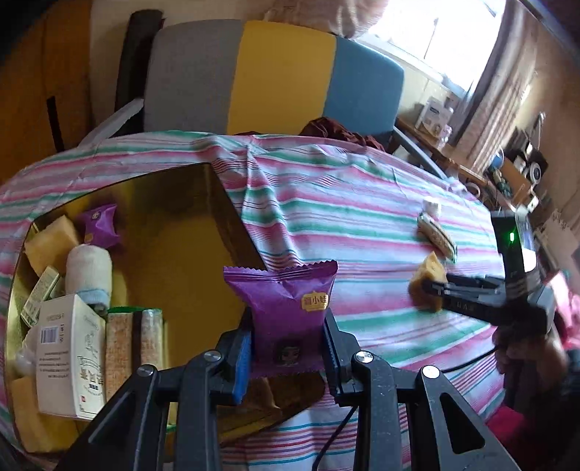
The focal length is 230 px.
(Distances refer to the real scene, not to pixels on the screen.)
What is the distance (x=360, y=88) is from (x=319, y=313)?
1017mm

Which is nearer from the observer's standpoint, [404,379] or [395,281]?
[404,379]

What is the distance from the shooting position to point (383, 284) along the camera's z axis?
26.0 centimetres

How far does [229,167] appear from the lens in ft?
1.084

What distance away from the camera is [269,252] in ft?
0.821

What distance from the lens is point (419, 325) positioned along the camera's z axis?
0.748ft

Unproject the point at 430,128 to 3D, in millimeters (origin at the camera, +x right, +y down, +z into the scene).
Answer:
(804, -634, 1015)

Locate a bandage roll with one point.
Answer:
(89,273)

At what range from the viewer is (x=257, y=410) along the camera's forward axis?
0.456 ft

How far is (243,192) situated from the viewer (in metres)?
0.306

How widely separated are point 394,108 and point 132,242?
44.20 inches

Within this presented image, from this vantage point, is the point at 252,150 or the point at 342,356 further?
the point at 252,150

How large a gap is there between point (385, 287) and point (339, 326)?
0.090m

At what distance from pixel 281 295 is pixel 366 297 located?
172mm

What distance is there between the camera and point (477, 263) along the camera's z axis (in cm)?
36.7

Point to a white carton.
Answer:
[68, 355]

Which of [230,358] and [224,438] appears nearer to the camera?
[230,358]

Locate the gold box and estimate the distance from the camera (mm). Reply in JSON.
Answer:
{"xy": [185, 253], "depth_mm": 228}

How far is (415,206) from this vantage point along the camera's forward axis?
43.1cm

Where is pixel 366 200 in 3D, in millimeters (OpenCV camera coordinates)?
(134, -63, 383)

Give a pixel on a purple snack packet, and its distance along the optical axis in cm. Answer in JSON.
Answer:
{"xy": [286, 309], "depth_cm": 9.7}
